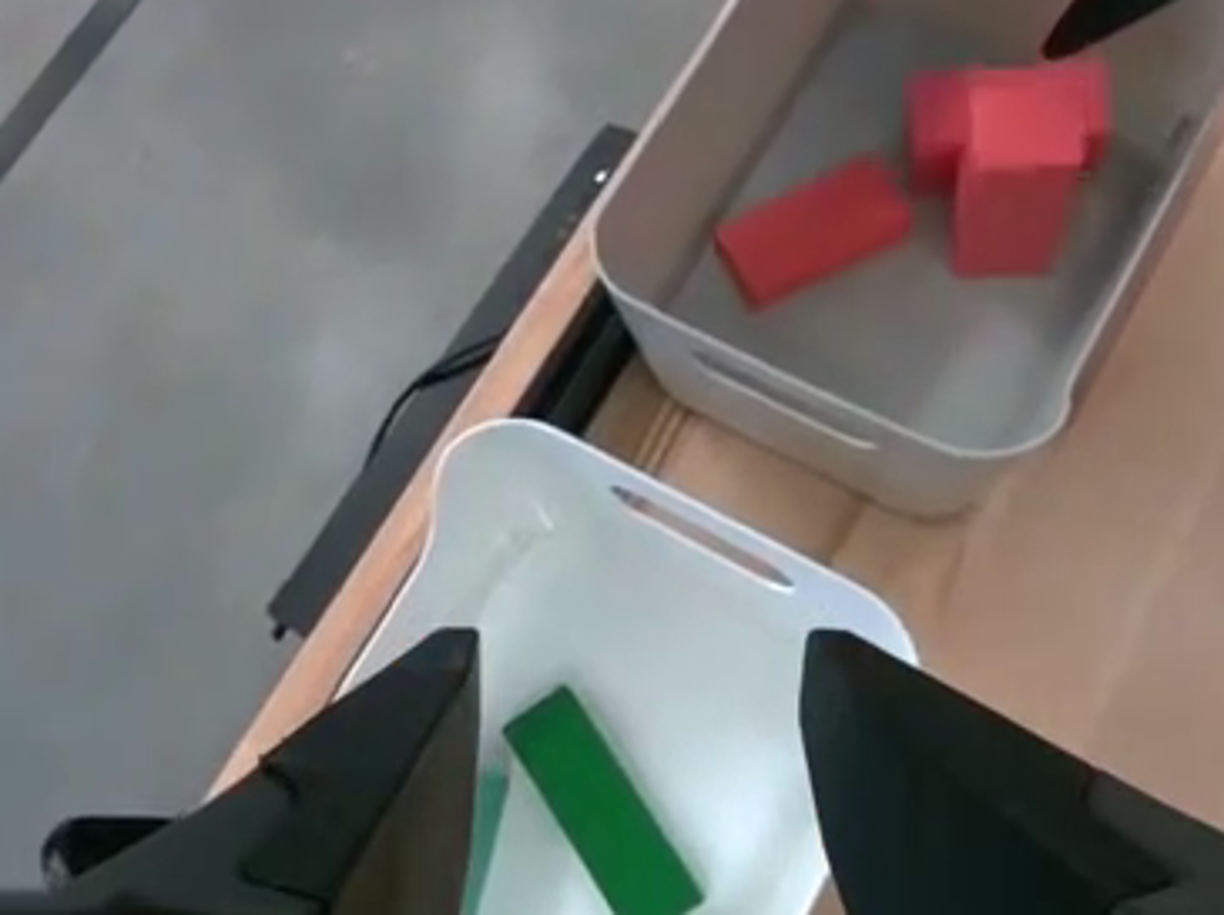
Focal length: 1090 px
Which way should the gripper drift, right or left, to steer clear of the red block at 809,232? left
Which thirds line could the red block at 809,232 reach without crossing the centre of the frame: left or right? right
